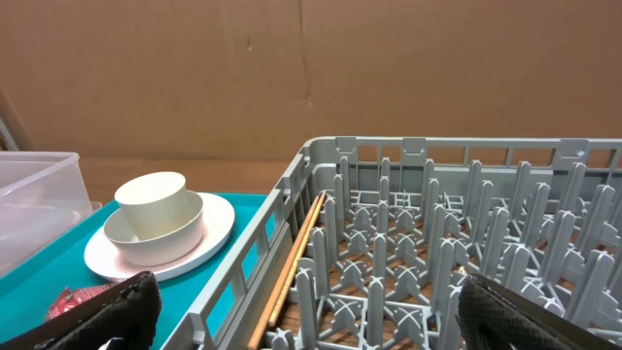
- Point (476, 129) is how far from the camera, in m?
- About 0.552 m.
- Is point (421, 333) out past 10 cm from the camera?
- Yes.
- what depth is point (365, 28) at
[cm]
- About 52.1 cm.
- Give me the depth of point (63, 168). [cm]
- About 44.4 cm.
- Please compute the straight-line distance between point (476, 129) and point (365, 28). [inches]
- About 10.3 in.
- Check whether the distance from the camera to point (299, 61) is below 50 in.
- Yes.
